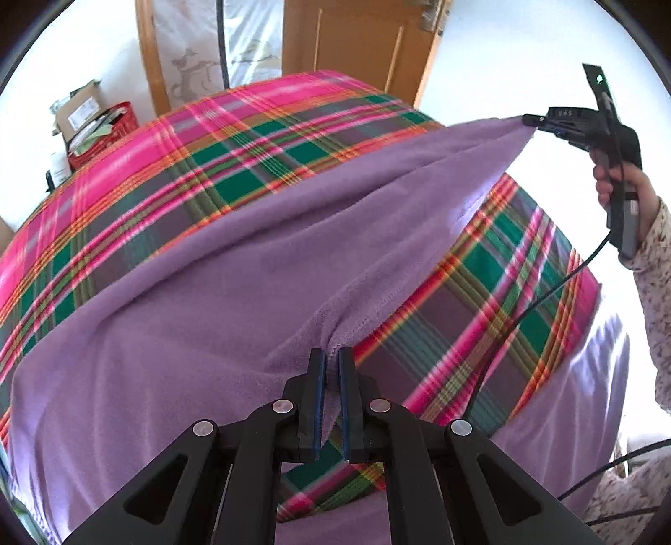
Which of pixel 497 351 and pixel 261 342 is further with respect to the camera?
pixel 497 351

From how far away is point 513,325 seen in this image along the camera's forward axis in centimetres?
17.7

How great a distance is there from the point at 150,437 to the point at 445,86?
51.86 inches

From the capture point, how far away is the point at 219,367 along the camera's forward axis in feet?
0.43

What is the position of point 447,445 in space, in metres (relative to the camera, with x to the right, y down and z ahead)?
(0.034, 0.047, 0.061)

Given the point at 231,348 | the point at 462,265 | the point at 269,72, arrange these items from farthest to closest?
the point at 269,72
the point at 462,265
the point at 231,348

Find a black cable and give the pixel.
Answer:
(554,286)

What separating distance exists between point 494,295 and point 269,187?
216mm

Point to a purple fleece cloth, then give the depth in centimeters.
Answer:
(201, 302), 15.1 centimeters

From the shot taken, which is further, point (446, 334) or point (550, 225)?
point (550, 225)

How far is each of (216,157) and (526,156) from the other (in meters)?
1.10

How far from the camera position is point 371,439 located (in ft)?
0.22

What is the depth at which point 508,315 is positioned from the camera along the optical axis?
18.1cm

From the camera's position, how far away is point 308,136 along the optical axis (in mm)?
254

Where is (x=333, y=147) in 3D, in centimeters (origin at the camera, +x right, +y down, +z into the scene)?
(-0.1, -15.0, 24.7)

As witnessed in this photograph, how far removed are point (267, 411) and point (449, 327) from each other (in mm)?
142

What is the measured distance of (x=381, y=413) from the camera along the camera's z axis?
7.3 cm

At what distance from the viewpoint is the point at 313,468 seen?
0.12 metres

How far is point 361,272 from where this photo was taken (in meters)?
0.16
